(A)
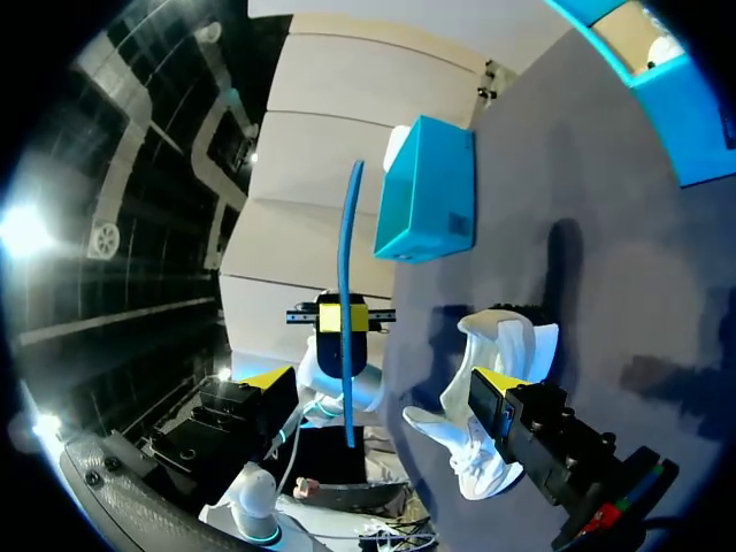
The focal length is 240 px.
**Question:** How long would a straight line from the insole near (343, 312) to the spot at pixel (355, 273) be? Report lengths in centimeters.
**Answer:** 161.5 cm

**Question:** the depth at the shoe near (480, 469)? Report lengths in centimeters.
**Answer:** 21.7 cm

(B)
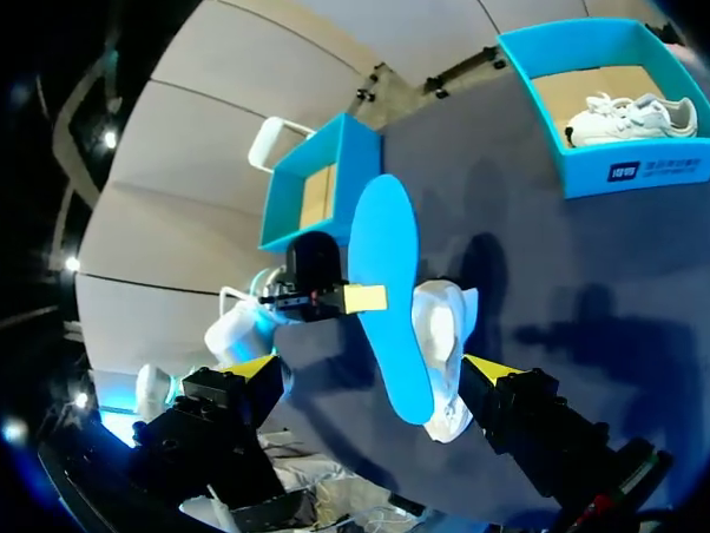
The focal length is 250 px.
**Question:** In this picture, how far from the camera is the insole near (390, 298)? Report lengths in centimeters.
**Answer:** 22.1 cm

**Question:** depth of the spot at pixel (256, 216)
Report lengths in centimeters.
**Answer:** 192.6 cm

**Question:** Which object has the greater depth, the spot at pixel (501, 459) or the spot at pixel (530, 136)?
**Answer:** the spot at pixel (530, 136)

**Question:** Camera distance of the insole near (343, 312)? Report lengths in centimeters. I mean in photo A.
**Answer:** 17.8 cm

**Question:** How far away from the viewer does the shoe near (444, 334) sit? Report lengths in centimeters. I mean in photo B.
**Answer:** 37.5 cm

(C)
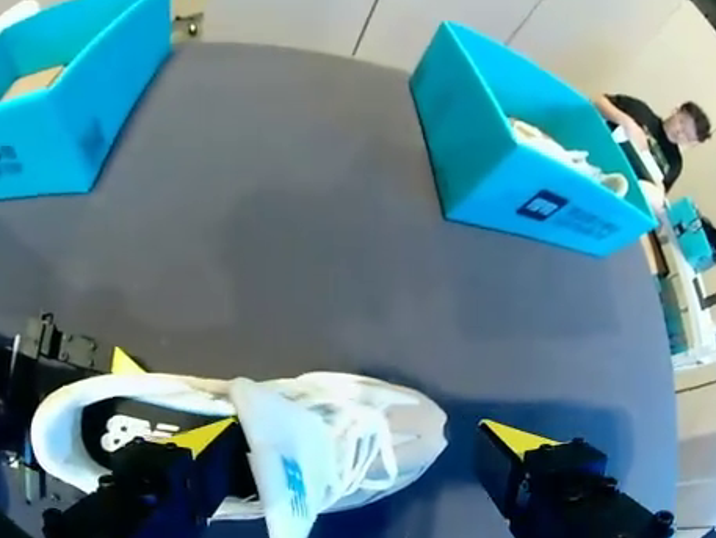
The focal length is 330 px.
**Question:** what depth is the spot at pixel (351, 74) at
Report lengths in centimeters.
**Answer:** 46.6 cm

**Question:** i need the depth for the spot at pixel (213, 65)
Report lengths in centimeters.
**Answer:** 39.5 cm

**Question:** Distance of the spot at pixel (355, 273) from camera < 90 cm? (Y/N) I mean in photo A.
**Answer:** N

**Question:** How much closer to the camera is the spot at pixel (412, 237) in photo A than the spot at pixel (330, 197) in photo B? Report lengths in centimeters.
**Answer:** 26.2 cm

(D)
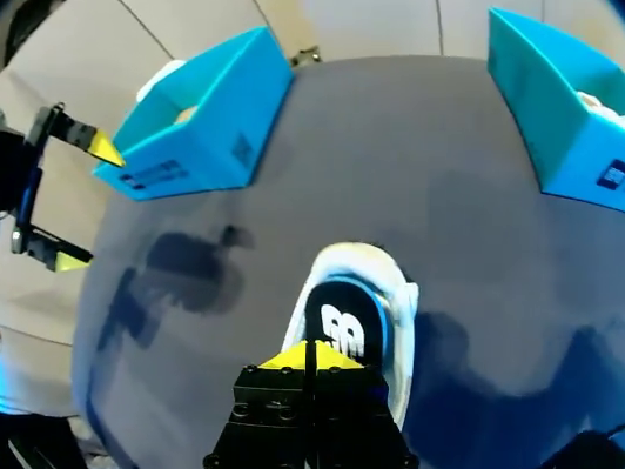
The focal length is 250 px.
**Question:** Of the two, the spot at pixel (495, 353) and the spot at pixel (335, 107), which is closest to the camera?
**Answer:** the spot at pixel (495, 353)

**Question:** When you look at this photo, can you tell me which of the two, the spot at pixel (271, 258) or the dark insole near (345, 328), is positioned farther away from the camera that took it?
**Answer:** the spot at pixel (271, 258)

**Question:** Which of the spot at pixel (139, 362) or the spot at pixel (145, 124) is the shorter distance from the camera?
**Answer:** the spot at pixel (139, 362)

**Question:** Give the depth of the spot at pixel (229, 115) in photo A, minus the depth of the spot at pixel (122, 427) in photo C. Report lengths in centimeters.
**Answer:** 334.6 cm

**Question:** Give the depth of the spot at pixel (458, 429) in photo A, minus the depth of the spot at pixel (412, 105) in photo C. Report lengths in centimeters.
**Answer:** -26.1 cm

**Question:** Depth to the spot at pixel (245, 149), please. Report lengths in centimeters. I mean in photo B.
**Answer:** 169.6 cm

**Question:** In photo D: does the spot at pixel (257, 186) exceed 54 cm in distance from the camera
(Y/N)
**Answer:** N

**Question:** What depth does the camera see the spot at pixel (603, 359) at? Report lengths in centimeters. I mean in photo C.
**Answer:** 39.2 cm

